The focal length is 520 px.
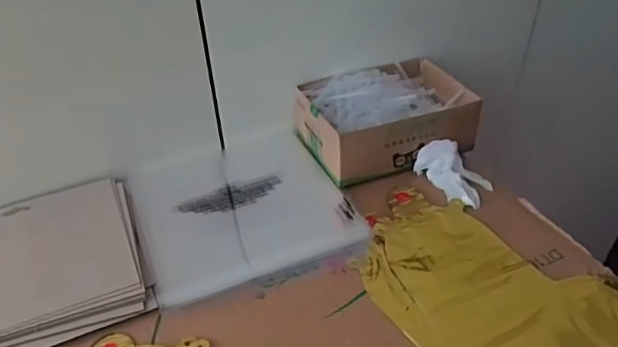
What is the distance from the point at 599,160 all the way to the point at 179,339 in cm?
112.5

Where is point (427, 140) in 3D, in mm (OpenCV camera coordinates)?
(133, -37, 588)

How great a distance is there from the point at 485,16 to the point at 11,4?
2.137 feet

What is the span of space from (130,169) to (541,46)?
0.953 metres

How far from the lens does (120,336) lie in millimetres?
449

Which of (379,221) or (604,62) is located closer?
(379,221)

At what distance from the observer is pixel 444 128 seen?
58.8 cm

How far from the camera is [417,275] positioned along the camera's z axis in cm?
49.3

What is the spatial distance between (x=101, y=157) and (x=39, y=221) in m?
0.160

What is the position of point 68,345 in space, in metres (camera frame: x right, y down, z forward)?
(-0.205, 0.147, 0.446)

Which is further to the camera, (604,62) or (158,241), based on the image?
(604,62)

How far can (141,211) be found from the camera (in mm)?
698

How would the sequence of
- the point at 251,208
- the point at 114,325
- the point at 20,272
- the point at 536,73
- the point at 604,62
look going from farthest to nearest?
the point at 536,73, the point at 604,62, the point at 251,208, the point at 20,272, the point at 114,325

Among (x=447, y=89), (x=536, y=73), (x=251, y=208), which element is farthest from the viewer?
(x=536, y=73)

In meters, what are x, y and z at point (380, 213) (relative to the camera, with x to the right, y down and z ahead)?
(0.075, 0.042, 0.553)

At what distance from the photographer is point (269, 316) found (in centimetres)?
46.0

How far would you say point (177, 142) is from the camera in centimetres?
74.0

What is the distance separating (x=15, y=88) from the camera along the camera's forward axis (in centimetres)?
65.2

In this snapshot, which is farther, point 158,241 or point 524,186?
point 524,186

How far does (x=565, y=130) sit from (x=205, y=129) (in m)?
0.917

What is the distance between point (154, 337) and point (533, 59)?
1097mm

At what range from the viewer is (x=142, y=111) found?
2.407 feet

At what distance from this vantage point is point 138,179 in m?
0.710
